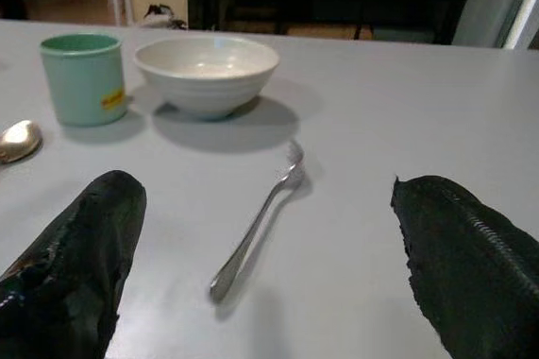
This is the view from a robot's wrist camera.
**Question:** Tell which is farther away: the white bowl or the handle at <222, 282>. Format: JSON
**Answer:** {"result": "white bowl"}

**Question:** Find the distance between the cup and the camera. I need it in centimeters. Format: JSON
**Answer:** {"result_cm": 34.8}

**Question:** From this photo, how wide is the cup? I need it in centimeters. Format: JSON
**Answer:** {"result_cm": 6.9}

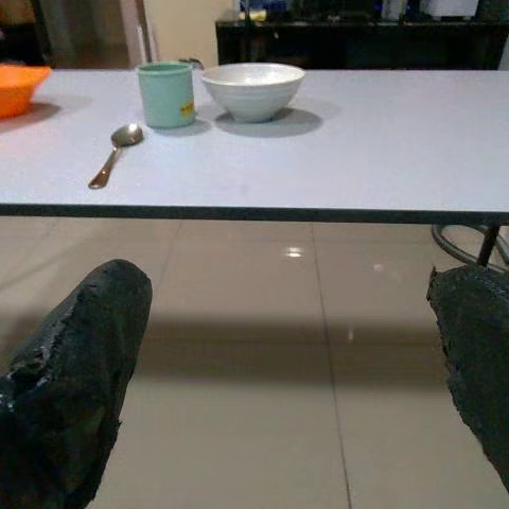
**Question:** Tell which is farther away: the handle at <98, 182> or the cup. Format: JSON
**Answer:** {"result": "cup"}

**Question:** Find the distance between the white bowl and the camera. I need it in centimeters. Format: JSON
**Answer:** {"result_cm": 53.2}

